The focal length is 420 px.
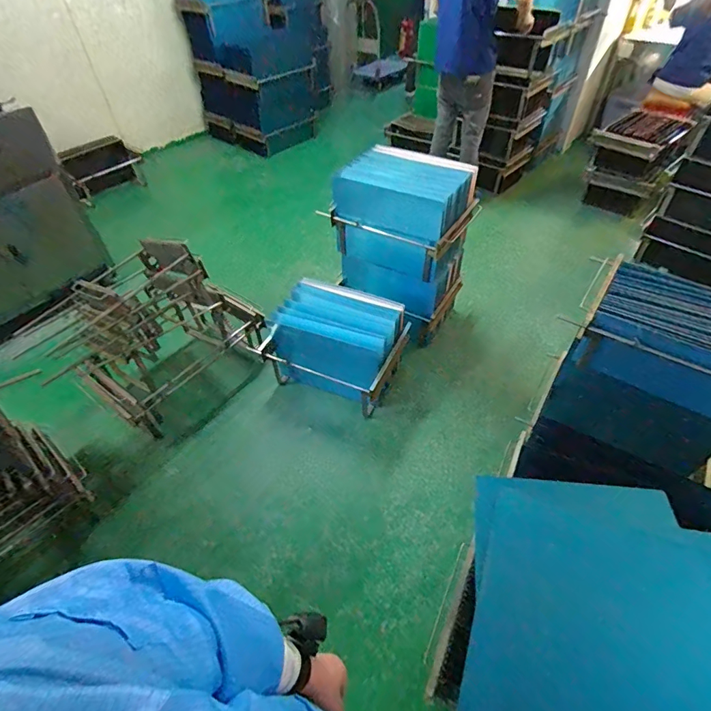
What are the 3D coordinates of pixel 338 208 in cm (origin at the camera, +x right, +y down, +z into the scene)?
(-7.9, -66.8, 189.5)

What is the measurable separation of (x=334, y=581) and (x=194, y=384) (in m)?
0.99

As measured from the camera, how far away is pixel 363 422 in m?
1.86

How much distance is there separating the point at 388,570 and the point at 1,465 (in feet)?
3.87

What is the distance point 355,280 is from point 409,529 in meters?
1.19

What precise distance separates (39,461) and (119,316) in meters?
0.51

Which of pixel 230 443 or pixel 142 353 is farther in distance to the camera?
pixel 230 443

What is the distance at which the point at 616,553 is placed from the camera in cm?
98.6

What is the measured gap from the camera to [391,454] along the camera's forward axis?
173.3 cm

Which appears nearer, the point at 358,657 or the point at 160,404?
the point at 358,657

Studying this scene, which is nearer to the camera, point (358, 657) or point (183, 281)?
point (358, 657)

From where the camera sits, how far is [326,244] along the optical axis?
257.1 cm

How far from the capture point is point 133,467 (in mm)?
1628

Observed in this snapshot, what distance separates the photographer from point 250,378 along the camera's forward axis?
75.36 inches

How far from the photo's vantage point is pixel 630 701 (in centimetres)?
90.2

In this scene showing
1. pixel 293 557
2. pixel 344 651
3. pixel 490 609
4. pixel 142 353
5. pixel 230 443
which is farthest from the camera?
pixel 230 443

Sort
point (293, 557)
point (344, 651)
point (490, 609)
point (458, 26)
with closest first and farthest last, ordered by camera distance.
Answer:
point (490, 609) → point (344, 651) → point (293, 557) → point (458, 26)

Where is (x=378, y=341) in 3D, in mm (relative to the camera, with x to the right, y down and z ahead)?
(97, -60, 1778)

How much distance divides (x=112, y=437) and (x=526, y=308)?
213.3 centimetres

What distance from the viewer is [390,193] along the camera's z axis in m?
1.83

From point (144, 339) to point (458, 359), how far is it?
1.44 meters

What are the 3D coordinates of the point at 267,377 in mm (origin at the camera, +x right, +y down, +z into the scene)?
(-404, 101, 1906)

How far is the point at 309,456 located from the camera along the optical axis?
5.757 ft
